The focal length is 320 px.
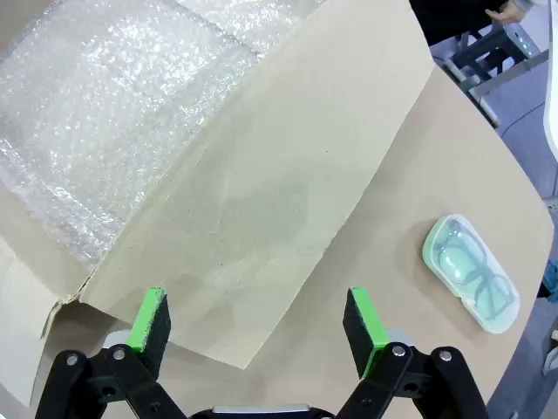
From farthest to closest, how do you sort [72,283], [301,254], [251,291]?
[301,254]
[251,291]
[72,283]

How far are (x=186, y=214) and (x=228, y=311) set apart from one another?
0.071 m

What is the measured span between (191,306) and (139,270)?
0.040 metres

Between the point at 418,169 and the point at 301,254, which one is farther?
the point at 418,169

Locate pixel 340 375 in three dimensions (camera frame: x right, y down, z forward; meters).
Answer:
(0.055, 0.143, 0.254)

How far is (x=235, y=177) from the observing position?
16.3 centimetres

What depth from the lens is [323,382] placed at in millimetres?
250

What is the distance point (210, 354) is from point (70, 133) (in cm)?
20.0

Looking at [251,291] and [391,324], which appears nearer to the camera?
[251,291]

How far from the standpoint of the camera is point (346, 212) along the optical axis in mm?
235

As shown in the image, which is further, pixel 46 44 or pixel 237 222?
pixel 46 44

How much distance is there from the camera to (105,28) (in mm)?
224

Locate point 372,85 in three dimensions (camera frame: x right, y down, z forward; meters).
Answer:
(0.071, -0.099, 0.219)

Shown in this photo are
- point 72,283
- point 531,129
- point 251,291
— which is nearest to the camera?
point 72,283

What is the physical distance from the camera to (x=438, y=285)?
0.948 feet

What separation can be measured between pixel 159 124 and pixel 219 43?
93mm

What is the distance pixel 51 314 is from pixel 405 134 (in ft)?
1.064

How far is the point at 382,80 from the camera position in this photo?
226mm

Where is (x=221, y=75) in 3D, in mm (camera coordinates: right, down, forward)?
(-48, -118, 244)

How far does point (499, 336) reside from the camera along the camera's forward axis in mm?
311

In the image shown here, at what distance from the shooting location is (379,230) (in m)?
0.277

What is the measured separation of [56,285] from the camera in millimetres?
128

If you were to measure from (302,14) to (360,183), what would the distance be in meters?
0.178
